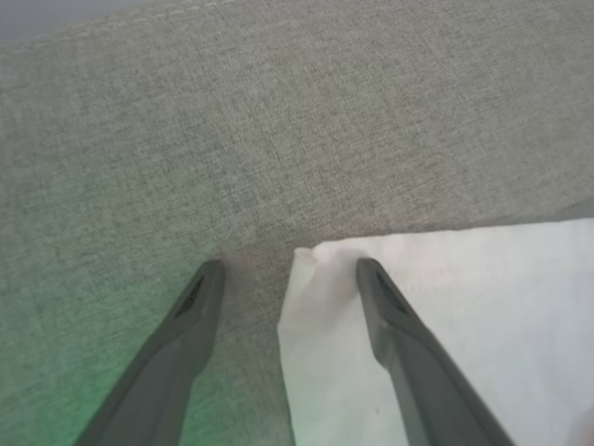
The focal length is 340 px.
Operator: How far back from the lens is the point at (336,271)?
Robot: 3.9 in
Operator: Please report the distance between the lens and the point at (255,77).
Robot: 4.1 in
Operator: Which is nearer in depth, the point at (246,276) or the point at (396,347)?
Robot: The point at (396,347)
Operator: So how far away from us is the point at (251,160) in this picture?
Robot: 4.0 in
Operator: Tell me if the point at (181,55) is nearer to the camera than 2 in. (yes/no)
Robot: No
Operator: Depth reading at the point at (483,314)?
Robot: 4.3 in
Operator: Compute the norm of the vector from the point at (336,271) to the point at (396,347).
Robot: 1.3 in
